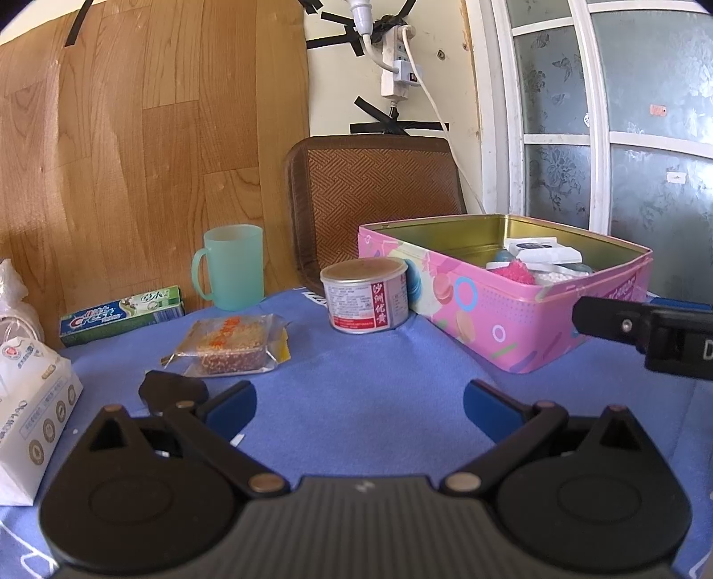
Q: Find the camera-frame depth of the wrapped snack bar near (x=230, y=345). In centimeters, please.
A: It's about 24.3 centimeters away.
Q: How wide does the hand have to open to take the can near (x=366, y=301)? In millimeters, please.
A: It's about 76 millimeters across.
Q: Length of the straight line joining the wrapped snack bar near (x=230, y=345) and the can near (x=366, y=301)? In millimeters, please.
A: Around 123 millimeters, point to point.
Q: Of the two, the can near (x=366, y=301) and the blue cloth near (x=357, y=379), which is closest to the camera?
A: Pretty sure it's the blue cloth.
